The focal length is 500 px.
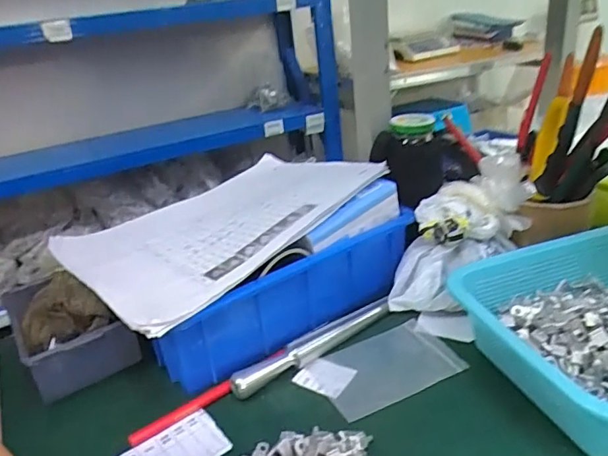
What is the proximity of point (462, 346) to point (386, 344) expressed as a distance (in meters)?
0.070

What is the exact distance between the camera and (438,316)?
0.499m

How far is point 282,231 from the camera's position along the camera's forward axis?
1.530 ft

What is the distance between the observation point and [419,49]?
190.0cm

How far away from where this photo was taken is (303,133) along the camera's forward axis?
202.8cm

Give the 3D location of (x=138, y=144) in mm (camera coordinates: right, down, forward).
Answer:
(-657, -330, 1996)

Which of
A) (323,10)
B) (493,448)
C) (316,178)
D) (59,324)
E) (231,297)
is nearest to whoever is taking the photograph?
(493,448)

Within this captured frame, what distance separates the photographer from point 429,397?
1.350 feet

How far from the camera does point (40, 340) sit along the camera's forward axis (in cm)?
46.1

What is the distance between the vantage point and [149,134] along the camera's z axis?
201.9 centimetres

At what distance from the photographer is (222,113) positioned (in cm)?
236.0

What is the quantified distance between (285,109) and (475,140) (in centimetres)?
141.5

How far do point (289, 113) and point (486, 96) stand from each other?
101.3cm

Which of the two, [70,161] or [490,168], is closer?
[490,168]

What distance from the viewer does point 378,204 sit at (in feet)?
1.657

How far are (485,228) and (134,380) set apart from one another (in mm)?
364

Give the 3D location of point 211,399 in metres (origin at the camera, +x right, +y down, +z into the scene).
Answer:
(-0.078, 0.145, 0.426)

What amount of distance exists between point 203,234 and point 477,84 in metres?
2.125

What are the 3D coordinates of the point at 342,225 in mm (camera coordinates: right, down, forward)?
(37, -2, 488)

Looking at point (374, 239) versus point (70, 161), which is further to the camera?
point (70, 161)

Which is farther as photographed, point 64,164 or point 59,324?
point 64,164

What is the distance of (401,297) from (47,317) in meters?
0.337

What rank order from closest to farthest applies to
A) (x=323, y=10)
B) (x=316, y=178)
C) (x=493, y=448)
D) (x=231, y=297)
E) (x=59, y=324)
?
(x=493, y=448), (x=231, y=297), (x=59, y=324), (x=316, y=178), (x=323, y=10)
